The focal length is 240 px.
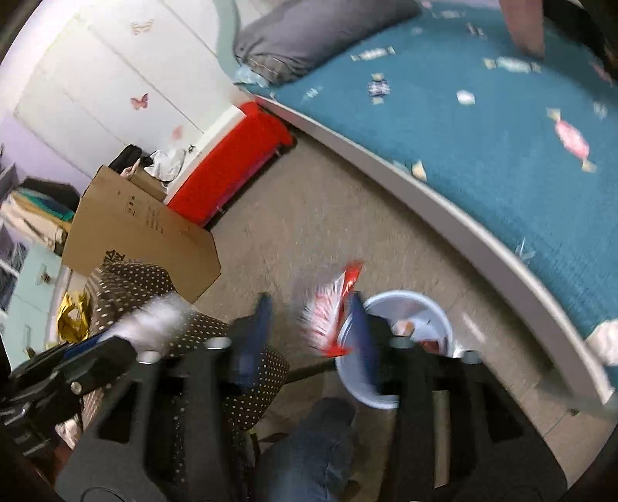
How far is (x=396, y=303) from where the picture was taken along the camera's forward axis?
1.641 ft

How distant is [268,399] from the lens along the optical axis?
1.014 ft

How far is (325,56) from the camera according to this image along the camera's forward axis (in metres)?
0.756

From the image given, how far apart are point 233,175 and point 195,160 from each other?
24.0 cm

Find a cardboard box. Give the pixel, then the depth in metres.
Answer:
(142, 235), 0.881 metres

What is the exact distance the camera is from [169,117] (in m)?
1.166

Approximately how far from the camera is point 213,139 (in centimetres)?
114.3

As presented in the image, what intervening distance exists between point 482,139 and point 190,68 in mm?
1510

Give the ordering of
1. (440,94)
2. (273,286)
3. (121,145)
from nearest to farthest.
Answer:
(440,94), (273,286), (121,145)

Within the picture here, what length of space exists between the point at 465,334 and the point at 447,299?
12.4cm

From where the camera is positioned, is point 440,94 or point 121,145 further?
point 121,145

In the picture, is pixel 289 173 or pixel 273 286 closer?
pixel 273 286

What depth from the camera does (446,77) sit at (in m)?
0.424

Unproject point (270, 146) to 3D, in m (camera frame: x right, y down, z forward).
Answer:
(-0.228, -0.522, 1.271)

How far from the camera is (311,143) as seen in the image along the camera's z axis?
1285 mm

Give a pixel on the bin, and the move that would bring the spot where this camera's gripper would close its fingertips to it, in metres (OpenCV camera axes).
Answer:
(406, 299), offset (0.201, 0.093, 0.336)

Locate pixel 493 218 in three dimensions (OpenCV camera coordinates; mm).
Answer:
(262, -28, 267)

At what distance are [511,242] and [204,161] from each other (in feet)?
4.275

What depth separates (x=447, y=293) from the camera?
24.52 inches
